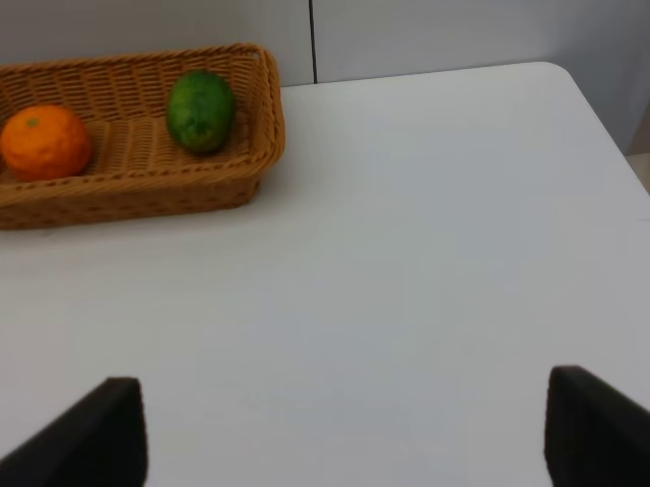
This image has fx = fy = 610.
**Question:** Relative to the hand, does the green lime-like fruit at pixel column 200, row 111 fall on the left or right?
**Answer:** left

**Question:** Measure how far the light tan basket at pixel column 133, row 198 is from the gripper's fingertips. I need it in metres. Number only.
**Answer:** 0.390

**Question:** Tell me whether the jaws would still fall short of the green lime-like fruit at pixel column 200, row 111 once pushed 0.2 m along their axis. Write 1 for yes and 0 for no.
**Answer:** 1

